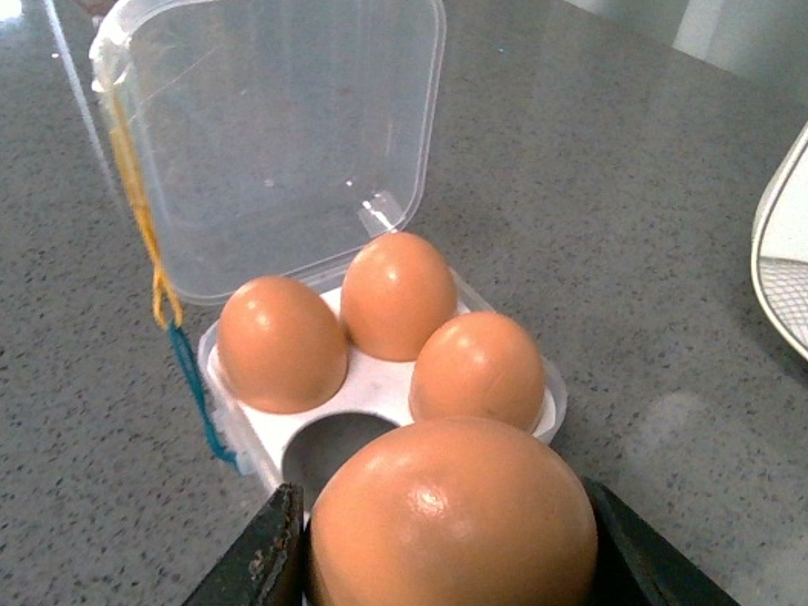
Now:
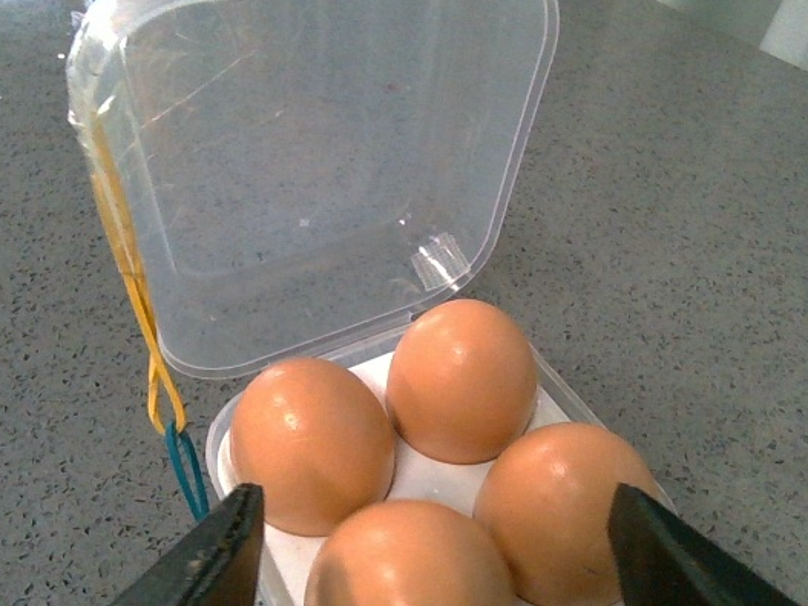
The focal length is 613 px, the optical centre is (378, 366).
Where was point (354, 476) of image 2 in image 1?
[313, 361]
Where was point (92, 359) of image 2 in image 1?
[98, 315]
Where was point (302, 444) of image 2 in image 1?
[271, 337]
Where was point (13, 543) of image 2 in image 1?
[42, 451]
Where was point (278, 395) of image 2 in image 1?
[252, 301]
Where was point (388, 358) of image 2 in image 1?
[341, 285]
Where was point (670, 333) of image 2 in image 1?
[582, 275]
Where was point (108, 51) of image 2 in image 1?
[120, 42]
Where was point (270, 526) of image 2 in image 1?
[250, 408]
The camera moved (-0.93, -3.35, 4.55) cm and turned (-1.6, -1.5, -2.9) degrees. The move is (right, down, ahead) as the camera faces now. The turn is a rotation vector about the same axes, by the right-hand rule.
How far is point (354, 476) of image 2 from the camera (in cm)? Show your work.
Match in image 1: (313, 361)
Lens distortion: small
Corrected for the turn = (313, 361) rotated by (1.6, 1.5, 2.9) degrees = (330, 341)
Shift in y = 341 - 476 = -135 px
Pixels from centre = 341 - 366 = -25 px
Depth = (focal length · move down - pixels from centre · move ahead) / shift = (613 · (-3.35) - (-25) · 4.55) / (-135) = (-2053.55 - (-113.75)) / (-135) = -1939.8 / (-135) = 14.4 cm
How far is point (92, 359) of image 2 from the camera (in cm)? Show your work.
Match in image 1: (98, 315)
Lens distortion: small
Corrected for the turn = (98, 315) rotated by (1.6, 1.5, 2.9) degrees = (120, 285)
Shift in y = 285 - 359 = -74 px
Pixels from centre = 285 - 366 = -81 px
Depth = (focal length · move down - pixels from centre · move ahead) / shift = (613 · (-3.35) - (-81) · 4.55) / (-74) = (-2053.55 - (-368.55)) / (-74) = -1685 / (-74) = 22.8 cm
